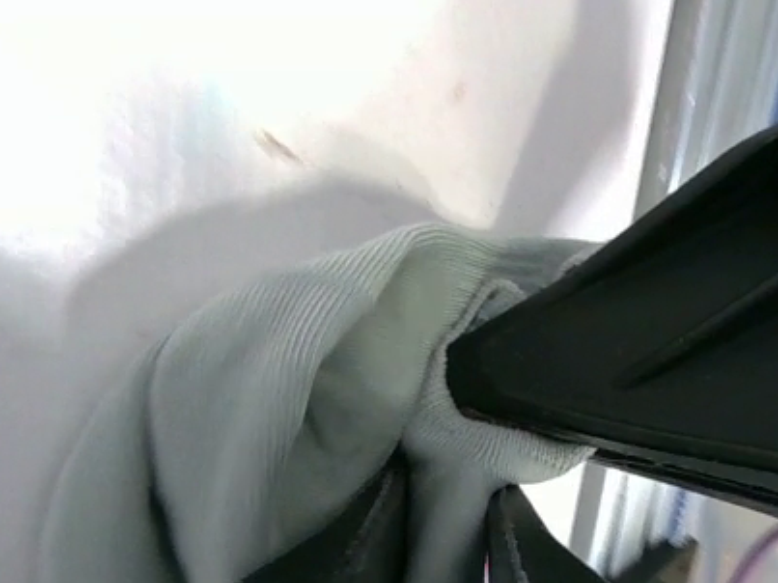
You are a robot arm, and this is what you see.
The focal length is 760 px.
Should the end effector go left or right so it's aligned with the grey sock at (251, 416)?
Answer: My answer: left.
